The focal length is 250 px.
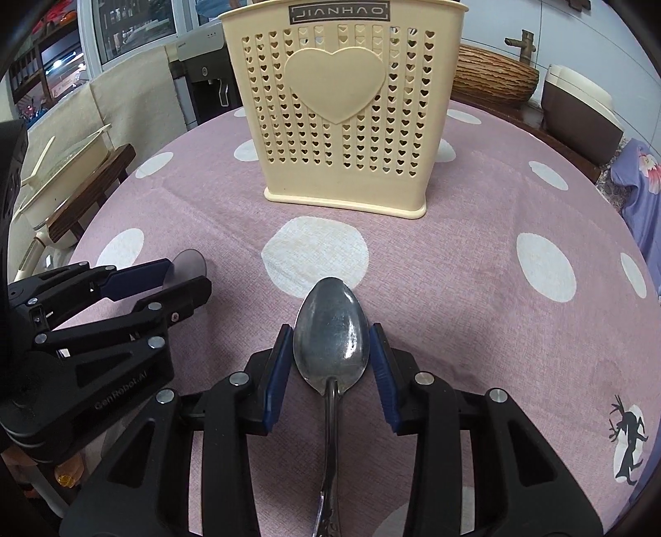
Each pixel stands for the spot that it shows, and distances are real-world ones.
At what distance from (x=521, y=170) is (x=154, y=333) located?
37.4cm

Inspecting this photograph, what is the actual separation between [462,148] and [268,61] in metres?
0.249

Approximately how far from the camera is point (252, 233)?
0.587ft

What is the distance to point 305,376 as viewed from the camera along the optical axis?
0.365ft

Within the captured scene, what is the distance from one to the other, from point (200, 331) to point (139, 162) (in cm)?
92.3

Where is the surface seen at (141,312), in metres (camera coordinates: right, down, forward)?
(-0.084, 0.020, 0.088)

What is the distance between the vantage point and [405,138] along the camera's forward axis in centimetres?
13.5

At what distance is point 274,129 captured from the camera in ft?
0.492

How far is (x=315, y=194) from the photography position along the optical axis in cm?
19.0

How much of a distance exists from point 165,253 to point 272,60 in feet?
0.529

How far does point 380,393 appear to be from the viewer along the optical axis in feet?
0.285

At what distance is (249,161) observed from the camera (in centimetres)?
25.0

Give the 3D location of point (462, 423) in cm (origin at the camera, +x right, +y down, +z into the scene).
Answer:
(4.2, 5.1, 6.3)

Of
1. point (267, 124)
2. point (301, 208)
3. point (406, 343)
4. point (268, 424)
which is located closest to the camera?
point (268, 424)

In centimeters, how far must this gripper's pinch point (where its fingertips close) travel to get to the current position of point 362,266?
4.9

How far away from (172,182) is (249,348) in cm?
23.2

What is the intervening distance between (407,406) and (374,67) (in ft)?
0.499

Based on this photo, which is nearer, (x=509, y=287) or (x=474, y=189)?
(x=509, y=287)

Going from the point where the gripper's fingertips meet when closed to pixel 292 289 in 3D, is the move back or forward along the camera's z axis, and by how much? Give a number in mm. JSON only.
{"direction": "forward", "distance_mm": 19}

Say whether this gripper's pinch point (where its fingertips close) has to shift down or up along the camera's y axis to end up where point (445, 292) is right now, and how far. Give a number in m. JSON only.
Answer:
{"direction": "up", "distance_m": 0.021}

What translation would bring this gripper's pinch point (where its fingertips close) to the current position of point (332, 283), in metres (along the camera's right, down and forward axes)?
(-0.001, -0.028, 0.005)

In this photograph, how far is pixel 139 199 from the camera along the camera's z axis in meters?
0.232

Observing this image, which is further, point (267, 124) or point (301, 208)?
point (301, 208)

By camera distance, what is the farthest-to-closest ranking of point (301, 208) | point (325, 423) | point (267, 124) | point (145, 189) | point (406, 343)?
1. point (145, 189)
2. point (301, 208)
3. point (267, 124)
4. point (406, 343)
5. point (325, 423)

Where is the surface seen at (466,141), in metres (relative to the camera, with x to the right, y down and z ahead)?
(0.179, -0.167, 0.273)

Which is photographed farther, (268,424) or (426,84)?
(426,84)

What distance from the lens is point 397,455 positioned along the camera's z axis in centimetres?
8.9
